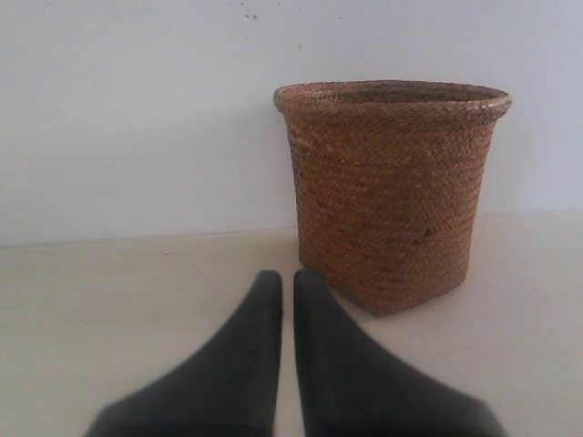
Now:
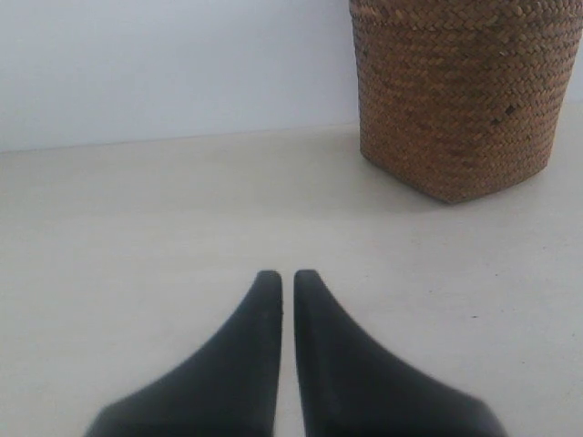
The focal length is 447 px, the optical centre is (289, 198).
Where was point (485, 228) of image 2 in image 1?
[413, 342]
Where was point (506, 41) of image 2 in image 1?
[419, 176]
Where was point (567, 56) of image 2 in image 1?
[473, 188]
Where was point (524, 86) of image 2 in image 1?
[438, 213]
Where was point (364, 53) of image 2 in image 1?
[301, 175]
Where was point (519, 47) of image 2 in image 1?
[431, 182]
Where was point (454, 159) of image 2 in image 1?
[382, 275]
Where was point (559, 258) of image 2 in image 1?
[478, 373]
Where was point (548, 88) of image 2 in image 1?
[459, 214]
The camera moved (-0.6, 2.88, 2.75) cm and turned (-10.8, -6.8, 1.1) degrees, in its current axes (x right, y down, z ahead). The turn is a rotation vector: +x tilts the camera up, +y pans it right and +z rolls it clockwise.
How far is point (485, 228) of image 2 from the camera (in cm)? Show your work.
Same point in image 1: (413, 342)
Lens distortion: small
Without the rotation = (413, 342) rotated by (10.8, 6.8, -1.1) degrees = (468, 254)
Shift in y = 254 - 228 = 26 px
Pixels from centre = 254 - 198 = 56 px
Depth = (focal length * move down - pixels from centre * move ahead) / shift = (447 * 2.88 - 56 * 2.75) / 26 = (1287.36 - 154) / 26 = 1133.36 / 26 = 43.6 cm
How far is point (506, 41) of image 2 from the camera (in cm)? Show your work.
Same point in image 1: (419, 176)
Lens distortion: small
Without the rotation = (419, 176) rotated by (10.8, 6.8, -1.1) degrees = (482, 83)
Shift in y = 83 - 41 = 42 px
Pixels from centre = 83 - 198 = -115 px
Depth = (focal length * move down - pixels from centre * move ahead) / shift = (447 * 2.88 - (-115) * 2.75) / 42 = (1287.36 - (-316.25)) / 42 = 1603.61 / 42 = 38.2 cm
